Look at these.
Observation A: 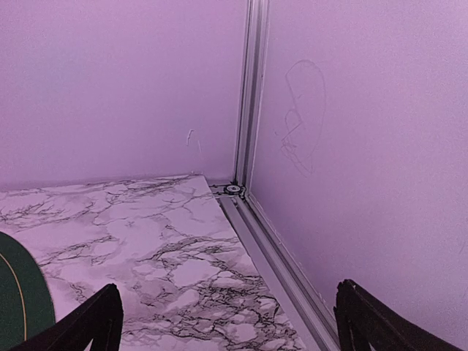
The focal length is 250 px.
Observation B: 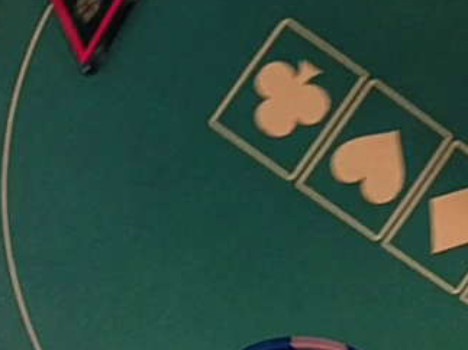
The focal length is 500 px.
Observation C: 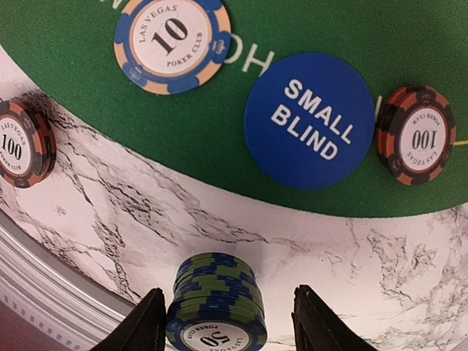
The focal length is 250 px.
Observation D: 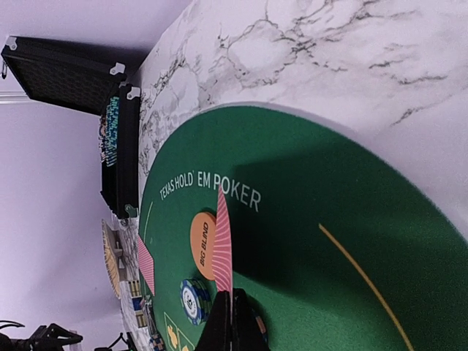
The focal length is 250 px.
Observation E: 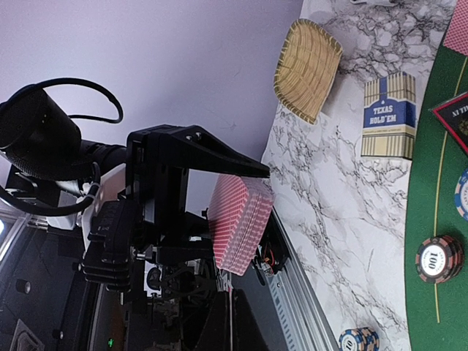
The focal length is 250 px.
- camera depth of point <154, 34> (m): 0.485
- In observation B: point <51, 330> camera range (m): 0.229
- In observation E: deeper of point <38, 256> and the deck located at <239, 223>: point <38, 256>
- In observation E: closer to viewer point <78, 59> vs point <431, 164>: point <431, 164>
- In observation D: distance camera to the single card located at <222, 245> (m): 0.137
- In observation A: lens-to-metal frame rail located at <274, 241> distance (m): 0.378
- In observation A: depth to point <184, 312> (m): 0.228
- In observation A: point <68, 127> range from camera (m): 0.400
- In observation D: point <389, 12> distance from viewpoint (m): 0.066
